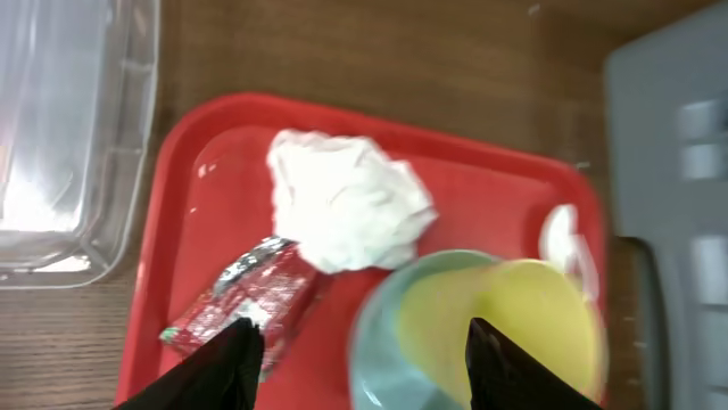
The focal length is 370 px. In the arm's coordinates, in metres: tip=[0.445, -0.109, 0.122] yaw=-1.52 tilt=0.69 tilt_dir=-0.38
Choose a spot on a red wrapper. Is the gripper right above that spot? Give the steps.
Red wrapper: pixel (245, 298)
Spot straight below the gripper: (294, 297)
Offset right in the image ≈ -0.026 m
Offset up in the image ≈ -0.001 m
Image right, in the arm's axes = (cos(yaw), sin(yaw)) = (cos(-1.52), sin(-1.52)) = (0.051, -0.999)
Image up, in the arm's axes = (-sin(yaw), cos(yaw)) = (0.999, 0.051)
Move = offset right · image right + offset up · image up = -0.026 · (0.051, -0.999) + (-0.001) · (0.999, 0.051) = (-0.002, 0.026) m
Target = tip + move = (0.445, -0.109) + (-0.002, 0.026) = (0.443, -0.083) m
Distance to move = √((-0.002)² + 0.026²) = 0.026 m
Lined up (within 0.02 m)? 0.026 ≥ 0.02, so no
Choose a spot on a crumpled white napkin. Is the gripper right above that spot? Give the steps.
Crumpled white napkin: pixel (347, 203)
Spot straight below the gripper: (294, 297)
Offset right in the image ≈ 0.023 m
Offset up in the image ≈ 0.050 m
Image right, in the arm's axes = (cos(yaw), sin(yaw)) = (cos(-1.52), sin(-1.52)) = (0.051, -0.999)
Image up, in the arm's axes = (-sin(yaw), cos(yaw)) = (0.999, 0.051)
Move = offset right · image right + offset up · image up = 0.023 · (0.051, -0.999) + 0.050 · (0.999, 0.051) = (0.051, -0.020) m
Target = tip + move = (0.445, -0.109) + (0.051, -0.020) = (0.496, -0.129) m
Distance to move = √(0.051² + (-0.020)²) = 0.055 m
Lined up (within 0.02 m)? 0.055 ≥ 0.02, so no
